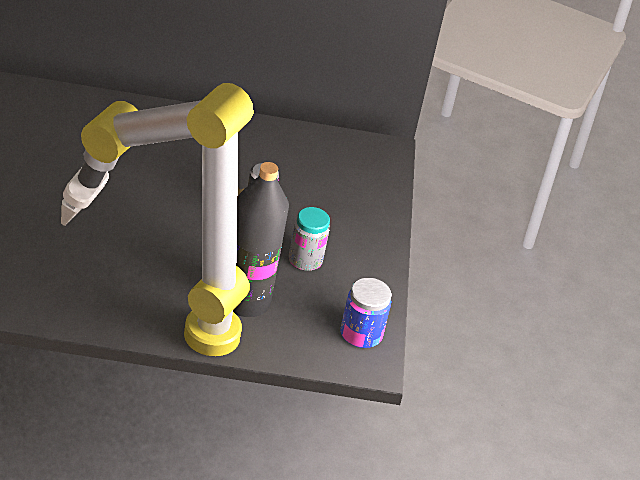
- 0.06 m of clearance, enough for the jar located at 366,312? Answer yes or no.
- No
- What is the maximum extent of the jar located at 366,312?
- 0.12 m
- So how far away from us is the jar located at 366,312 in this picture?
- 3.18 m
- In three-dimensional space, how far apart are the bottle located at 260,238 and the jar located at 366,312?
- 0.23 m
